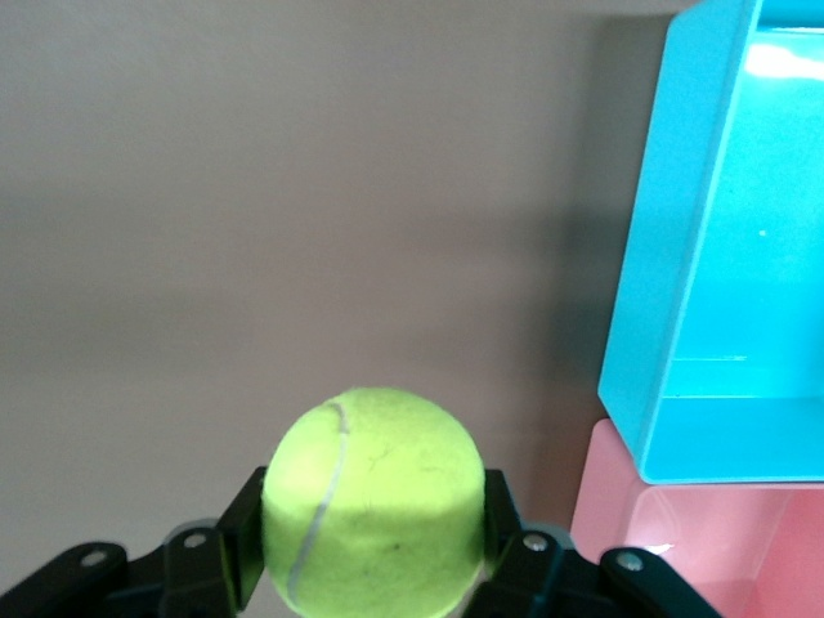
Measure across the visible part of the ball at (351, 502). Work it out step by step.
Real size ≈ 6.1 cm
Edges: (263, 502), (483, 502)
Size in pixels = 483 - 263 = 220 px
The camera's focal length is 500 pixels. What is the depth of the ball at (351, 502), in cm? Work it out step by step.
Depth = focal length * real size / size in pixels = 500 * 6.1 / 220 = 13.9 cm
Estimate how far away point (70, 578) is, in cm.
9.9
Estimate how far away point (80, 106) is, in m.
0.329
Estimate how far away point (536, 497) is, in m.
0.481
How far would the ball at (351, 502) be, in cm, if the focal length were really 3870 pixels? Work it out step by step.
Depth = focal length * real size / size in pixels = 3870 * 6.1 / 220 = 107.3 cm
